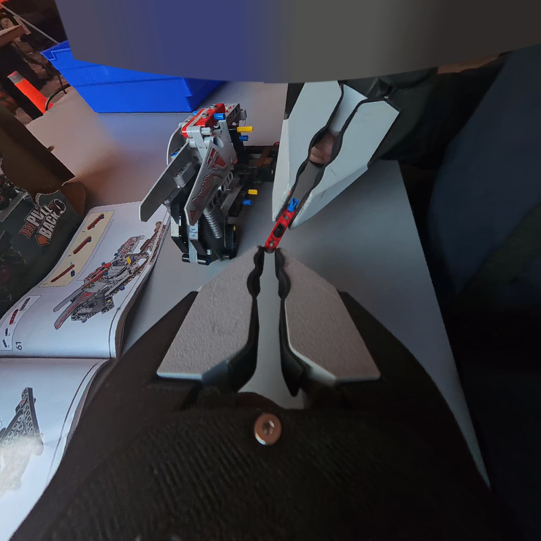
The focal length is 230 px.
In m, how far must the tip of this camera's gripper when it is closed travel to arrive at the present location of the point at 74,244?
0.26

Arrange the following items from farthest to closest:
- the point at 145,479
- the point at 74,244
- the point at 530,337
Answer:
the point at 74,244 → the point at 530,337 → the point at 145,479

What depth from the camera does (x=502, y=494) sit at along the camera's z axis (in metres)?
0.11

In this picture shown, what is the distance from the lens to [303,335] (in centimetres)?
7.6

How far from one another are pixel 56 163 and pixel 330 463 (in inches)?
18.59

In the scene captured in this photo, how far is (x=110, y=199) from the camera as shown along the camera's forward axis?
30.9cm

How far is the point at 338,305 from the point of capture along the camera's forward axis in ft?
0.29

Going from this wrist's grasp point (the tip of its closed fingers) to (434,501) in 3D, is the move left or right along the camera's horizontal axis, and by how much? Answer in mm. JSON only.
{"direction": "right", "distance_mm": 29}

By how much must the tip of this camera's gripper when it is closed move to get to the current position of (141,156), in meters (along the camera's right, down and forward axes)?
(-0.202, -0.163, 0.203)

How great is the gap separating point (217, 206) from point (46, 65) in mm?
5607

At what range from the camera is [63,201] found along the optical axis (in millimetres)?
261

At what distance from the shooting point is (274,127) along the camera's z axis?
32.8 cm

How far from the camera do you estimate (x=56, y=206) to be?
25.5 cm

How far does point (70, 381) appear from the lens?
0.533 feet

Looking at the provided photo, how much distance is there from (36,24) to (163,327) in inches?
184.31

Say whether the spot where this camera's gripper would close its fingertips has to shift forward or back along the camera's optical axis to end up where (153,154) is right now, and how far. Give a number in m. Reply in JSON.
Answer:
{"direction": "forward", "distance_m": 0.200}

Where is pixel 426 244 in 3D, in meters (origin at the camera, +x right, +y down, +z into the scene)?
(0.136, -0.023, 0.198)

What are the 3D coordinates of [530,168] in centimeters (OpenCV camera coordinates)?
(13.4, -5.3, 11.7)

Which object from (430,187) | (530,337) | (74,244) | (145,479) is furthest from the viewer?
(74,244)

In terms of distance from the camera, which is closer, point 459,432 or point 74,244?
point 459,432

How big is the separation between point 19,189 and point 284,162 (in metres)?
0.27

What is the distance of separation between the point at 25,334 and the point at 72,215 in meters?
0.15

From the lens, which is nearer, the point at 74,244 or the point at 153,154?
the point at 74,244

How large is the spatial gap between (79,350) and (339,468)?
225 millimetres

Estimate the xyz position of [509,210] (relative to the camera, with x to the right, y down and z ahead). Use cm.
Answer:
(13.3, -3.3, 12.6)

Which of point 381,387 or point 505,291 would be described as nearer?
point 381,387

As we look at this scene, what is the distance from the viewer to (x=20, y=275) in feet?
0.74
